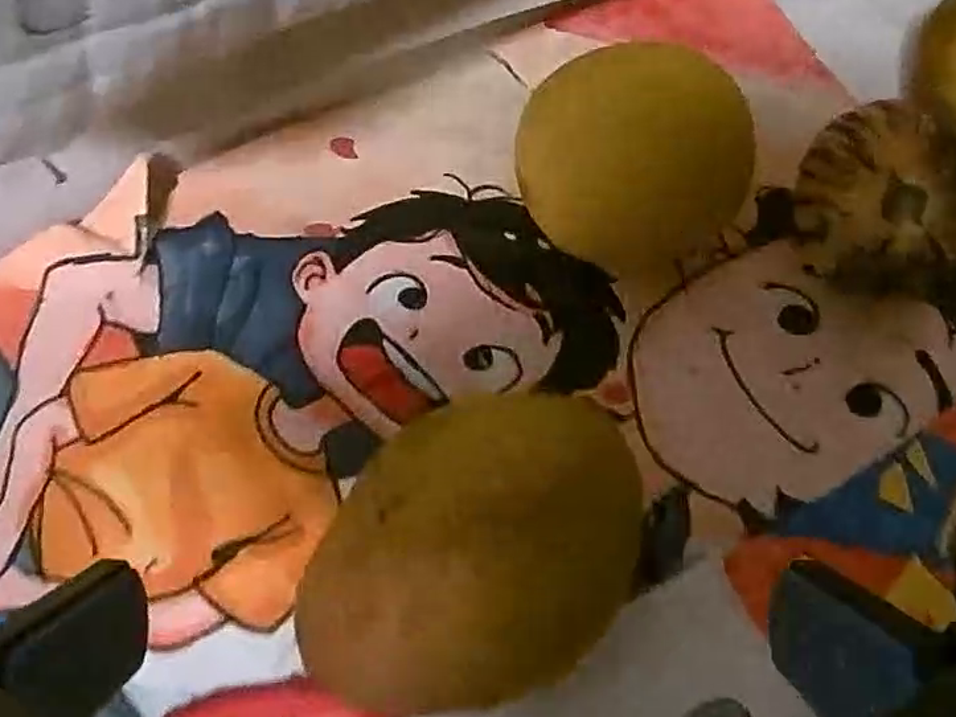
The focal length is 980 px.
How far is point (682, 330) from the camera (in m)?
0.238
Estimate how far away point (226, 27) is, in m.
0.159
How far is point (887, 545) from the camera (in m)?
0.204
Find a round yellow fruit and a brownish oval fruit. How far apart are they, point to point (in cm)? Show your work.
Round yellow fruit: pixel (483, 552), depth ≈ 15.9 cm
Brownish oval fruit: pixel (886, 195), depth ≈ 21.4 cm
Difference across the image ≈ 11.8 cm
Depth difference = 21.4 - 15.9 = 5.5 cm
Distance = √(difference across the image² + depth difference²) = √(11.8² + 5.5²) = 13.0 cm
